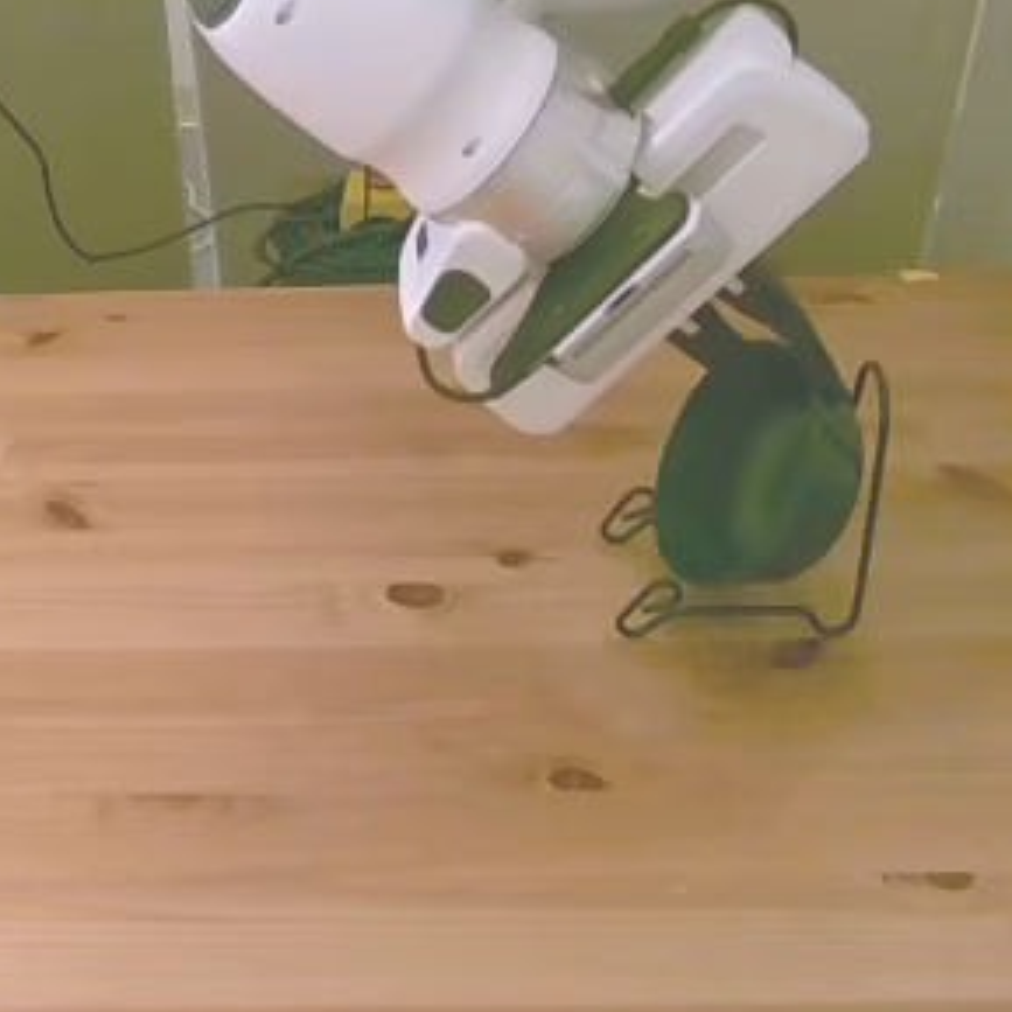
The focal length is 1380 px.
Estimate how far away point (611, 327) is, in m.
0.598
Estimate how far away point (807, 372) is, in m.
0.621
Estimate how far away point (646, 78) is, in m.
0.543
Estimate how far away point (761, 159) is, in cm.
55.0
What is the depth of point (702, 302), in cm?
59.9
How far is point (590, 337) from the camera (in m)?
0.601
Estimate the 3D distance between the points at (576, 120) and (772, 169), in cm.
8.8
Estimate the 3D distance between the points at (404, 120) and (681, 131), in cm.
11.4
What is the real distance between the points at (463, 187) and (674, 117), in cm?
8.9
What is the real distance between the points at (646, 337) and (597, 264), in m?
0.044
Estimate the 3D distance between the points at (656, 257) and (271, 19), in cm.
19.3
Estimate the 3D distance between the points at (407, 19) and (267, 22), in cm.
5.0
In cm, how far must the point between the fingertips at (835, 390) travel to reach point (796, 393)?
2.5
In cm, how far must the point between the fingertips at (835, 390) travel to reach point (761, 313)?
6.8
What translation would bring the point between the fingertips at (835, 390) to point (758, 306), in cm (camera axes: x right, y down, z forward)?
-4.8, -3.7, -4.1
